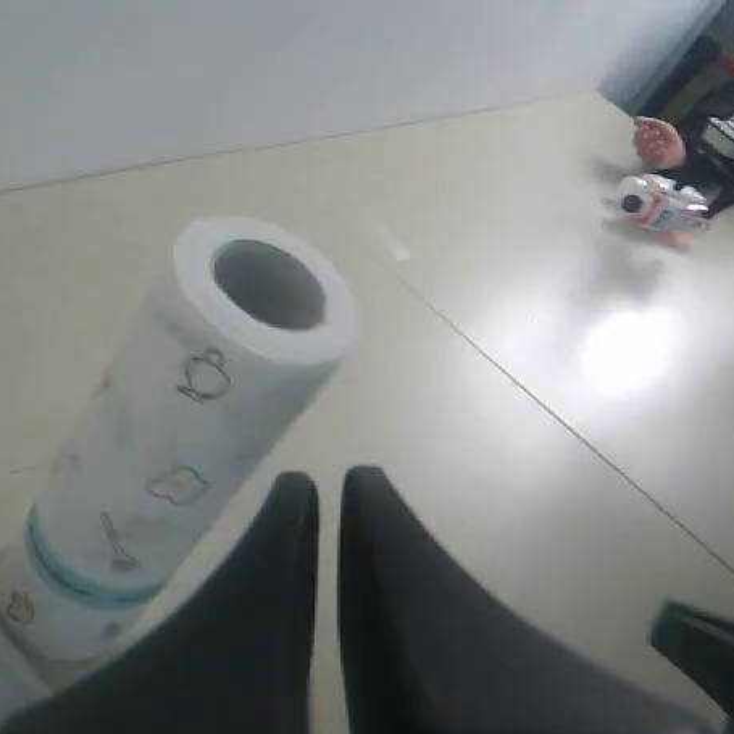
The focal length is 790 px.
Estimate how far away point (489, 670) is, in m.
0.07
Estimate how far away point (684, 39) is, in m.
1.99
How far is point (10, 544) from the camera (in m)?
0.45
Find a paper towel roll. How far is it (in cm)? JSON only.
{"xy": [241, 331], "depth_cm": 27.5}
